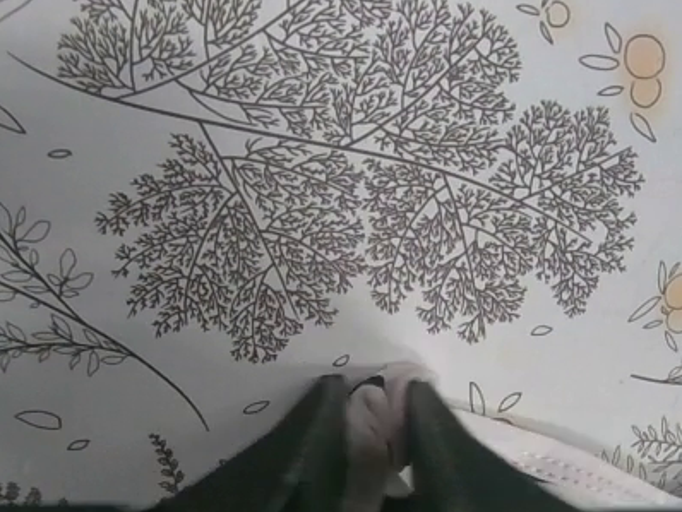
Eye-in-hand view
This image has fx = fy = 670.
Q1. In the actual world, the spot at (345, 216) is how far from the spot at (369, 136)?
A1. My estimate is 1.7 cm.

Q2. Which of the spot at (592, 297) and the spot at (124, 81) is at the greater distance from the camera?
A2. The more distant is the spot at (592, 297).

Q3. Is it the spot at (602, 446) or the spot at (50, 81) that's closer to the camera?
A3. I'd say the spot at (50, 81).

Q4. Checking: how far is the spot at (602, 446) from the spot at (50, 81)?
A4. 15.5 cm or so.

